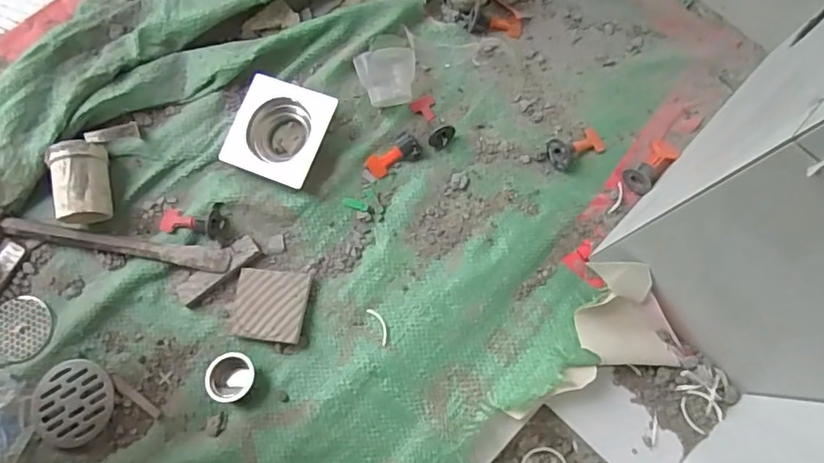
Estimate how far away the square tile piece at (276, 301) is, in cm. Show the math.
Edge pixels: (234, 300), (305, 310)
Real size ≈ 7.1 cm
Size in the image = √((305 − 234)² + (310 − 300)²) = 72 px
Focal length ≈ 570 px
Distance from the camera = focal length × real size / size in the image = 570 × 7.1 / 72 = 56.2 cm
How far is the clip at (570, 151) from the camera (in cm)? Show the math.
Edge pixels: (548, 160), (598, 134)
Real size ≈ 5.9 cm
Size in the image = √((598 − 548)² + (160 − 134)²) = 56 px
Distance from the camera = focal length × real size / size in the image = 570 × 5.9 / 56 = 60.1 cm
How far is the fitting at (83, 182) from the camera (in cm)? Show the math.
Edge pixels: (79, 139), (79, 224)
Real size ≈ 8.5 cm
Size in the image = 224 − 139 = 85 px
Distance from the camera = focal length × real size / size in the image = 570 × 8.5 / 85 = 57.0 cm
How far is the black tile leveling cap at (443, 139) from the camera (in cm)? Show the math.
Edge pixels: (452, 125), (432, 147)
Real size ≈ 3.0 cm
Size in the image = √((452 − 432)² + (147 − 125)²) = 30 px
Distance from the camera = focal length × real size / size in the image = 570 × 3.0 / 30 = 57.0 cm
